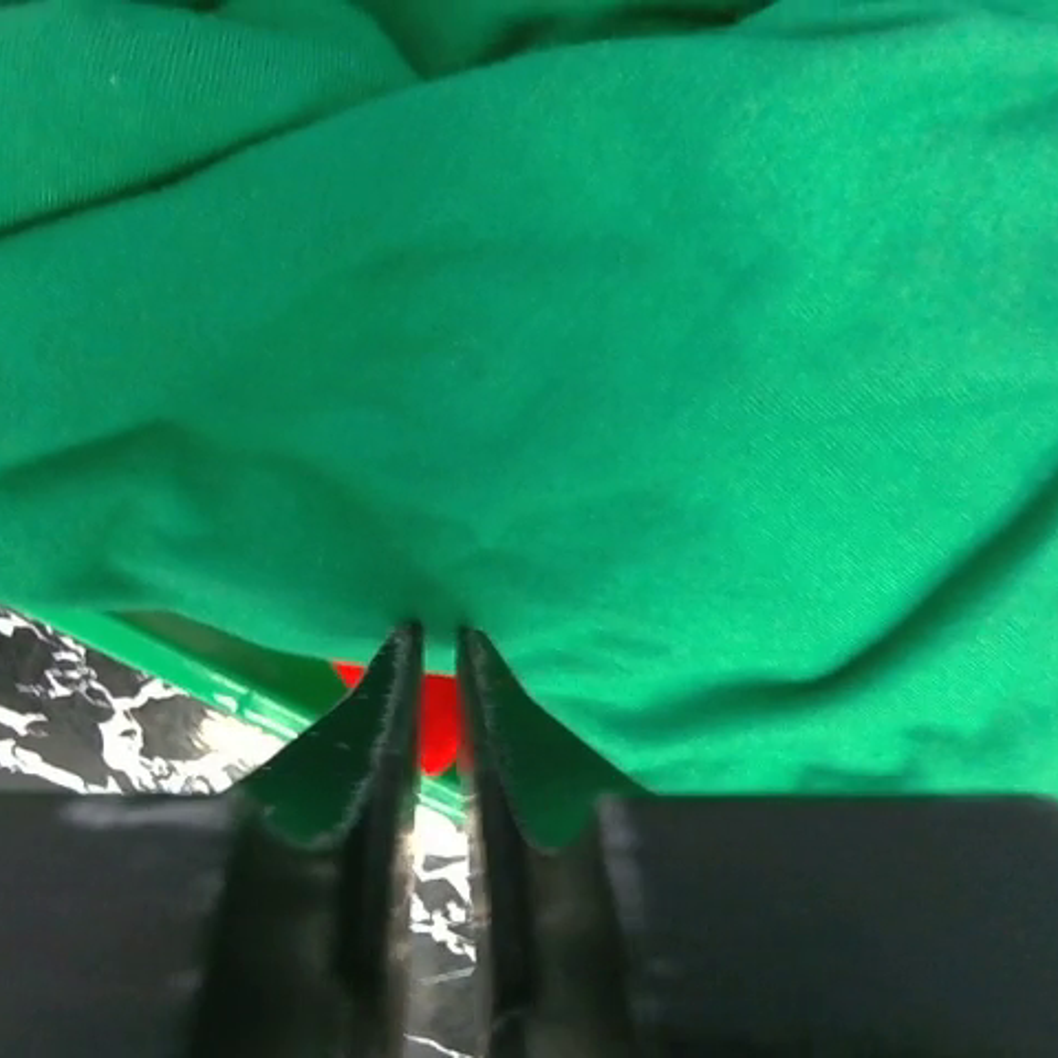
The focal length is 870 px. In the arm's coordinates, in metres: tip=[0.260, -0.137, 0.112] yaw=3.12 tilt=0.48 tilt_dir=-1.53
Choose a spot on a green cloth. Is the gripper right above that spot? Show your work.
Green cloth: at (686, 347)
Where the gripper would land: (439, 624)
Offset right in the picture ≈ 0.039 m
Offset up in the picture ≈ 0.051 m
Picture right, in the arm's axes = (cos(yaw), sin(yaw)) = (cos(3.12), sin(3.12)) = (-1.000, 0.022)
Picture up, in the arm's axes = (-sin(yaw), cos(yaw)) = (-0.022, -1.000)
Move = offset right × picture right + offset up × picture up = 0.039 × (-1.000, 0.022) + 0.051 × (-0.022, -1.000) = (-0.040, -0.050) m
Target = tip + move = (0.260, -0.137) + (-0.040, -0.050) = (0.220, -0.187) m
Distance to move = √((-0.040)² + (-0.050)²) = 0.064 m
Lined up (within 0.02 m)? 0.064 ≥ 0.02, so no
